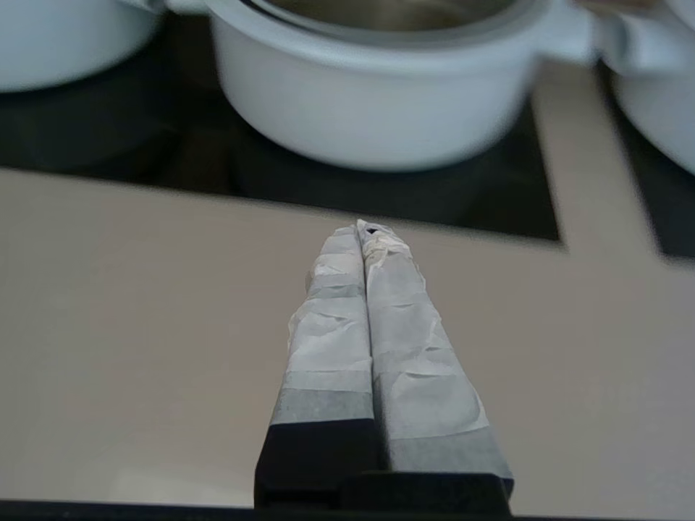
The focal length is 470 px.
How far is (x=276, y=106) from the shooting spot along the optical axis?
38.9 cm

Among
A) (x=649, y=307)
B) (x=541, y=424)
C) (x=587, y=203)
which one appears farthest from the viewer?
(x=587, y=203)

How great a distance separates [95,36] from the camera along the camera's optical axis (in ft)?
1.510

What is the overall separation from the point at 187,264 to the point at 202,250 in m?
0.017

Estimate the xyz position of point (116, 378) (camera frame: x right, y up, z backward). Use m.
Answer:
(-0.150, -0.077, -0.293)

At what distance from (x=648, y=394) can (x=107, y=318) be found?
1.207ft

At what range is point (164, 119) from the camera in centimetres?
44.5

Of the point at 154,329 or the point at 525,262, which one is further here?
the point at 525,262

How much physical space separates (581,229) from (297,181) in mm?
241

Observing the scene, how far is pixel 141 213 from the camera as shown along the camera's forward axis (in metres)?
0.375

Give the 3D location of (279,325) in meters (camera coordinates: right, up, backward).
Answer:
(-0.048, -0.046, -0.323)

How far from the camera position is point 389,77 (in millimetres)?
350

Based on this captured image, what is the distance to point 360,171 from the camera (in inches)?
16.34

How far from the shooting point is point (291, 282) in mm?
344

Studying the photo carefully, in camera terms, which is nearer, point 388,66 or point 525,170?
point 388,66

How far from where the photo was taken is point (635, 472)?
0.282 meters

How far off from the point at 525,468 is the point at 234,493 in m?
0.170

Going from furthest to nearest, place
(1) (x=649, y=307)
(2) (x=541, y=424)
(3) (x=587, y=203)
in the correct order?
(3) (x=587, y=203), (1) (x=649, y=307), (2) (x=541, y=424)

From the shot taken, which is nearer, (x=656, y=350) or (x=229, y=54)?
(x=656, y=350)

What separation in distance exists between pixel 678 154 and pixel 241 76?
39.2 cm

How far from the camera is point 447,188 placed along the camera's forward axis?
410 millimetres

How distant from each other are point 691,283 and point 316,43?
337 mm

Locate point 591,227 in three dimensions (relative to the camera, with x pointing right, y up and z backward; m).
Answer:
(0.201, 0.027, -0.395)
